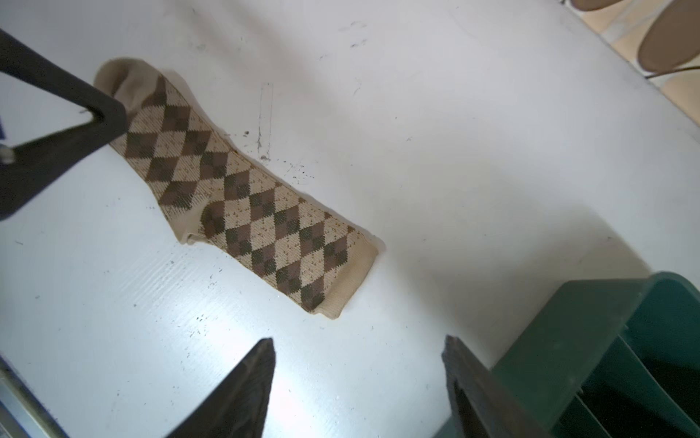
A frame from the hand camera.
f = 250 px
1. I want to know how far the green plastic tray at 591,323 is from the camera. (Unit: centimeters)
approx. 20.0 centimetres
